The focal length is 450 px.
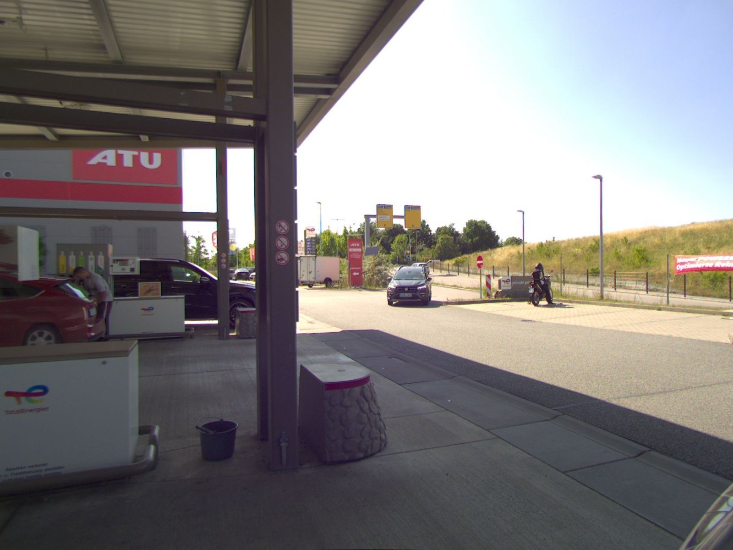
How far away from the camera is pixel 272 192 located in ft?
11.2

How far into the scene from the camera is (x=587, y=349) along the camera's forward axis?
850 cm

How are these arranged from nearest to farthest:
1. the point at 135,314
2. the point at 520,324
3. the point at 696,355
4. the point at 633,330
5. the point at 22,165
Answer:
the point at 696,355, the point at 135,314, the point at 633,330, the point at 520,324, the point at 22,165

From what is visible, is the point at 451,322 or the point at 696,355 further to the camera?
the point at 451,322

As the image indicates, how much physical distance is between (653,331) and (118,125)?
1151cm

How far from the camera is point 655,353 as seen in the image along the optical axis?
25.7 feet

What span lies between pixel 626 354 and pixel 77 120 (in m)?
8.31

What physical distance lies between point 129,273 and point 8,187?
2179 centimetres

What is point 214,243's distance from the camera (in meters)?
72.5

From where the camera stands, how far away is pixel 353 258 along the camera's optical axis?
111 ft

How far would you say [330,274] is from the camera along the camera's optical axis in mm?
35554

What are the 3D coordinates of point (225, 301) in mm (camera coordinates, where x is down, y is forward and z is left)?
(664, 11832, 3666)

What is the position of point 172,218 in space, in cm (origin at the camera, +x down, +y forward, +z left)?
(-123, 1029, 436)

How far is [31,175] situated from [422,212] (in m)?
43.8

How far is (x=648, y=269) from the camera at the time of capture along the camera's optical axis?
130ft

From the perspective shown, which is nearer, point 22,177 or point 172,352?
point 172,352

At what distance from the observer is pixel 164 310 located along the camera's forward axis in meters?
9.73

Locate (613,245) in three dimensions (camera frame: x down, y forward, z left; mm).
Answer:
(-2978, 48350, -26405)

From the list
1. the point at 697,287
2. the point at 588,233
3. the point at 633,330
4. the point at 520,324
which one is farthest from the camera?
the point at 588,233

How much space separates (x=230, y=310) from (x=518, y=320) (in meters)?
8.36

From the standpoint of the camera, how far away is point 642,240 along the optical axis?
1898 inches

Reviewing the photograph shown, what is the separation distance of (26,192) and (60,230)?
8.37 ft

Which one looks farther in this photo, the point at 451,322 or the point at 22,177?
the point at 22,177
